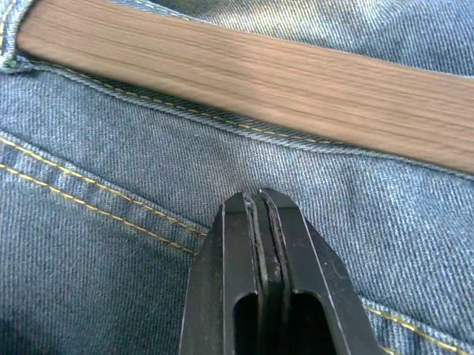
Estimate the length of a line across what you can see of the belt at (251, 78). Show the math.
Actual span ≈ 2.9 cm
Opposite edges: (243, 114), (262, 35)
Span in pixels = sqrt((262 - 243)^2 + (114 - 35)^2) = 81 px
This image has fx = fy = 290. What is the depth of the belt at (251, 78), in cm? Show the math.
Depth = focal length * actual span / span in pixels = 290 * 2.9 / 81 = 10.4 cm
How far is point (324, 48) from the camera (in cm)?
10.3
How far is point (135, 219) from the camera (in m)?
0.093
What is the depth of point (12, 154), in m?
0.095
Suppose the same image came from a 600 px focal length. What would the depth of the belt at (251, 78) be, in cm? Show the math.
Depth = focal length * actual span / span in pixels = 600 * 2.9 / 81 = 21.5 cm
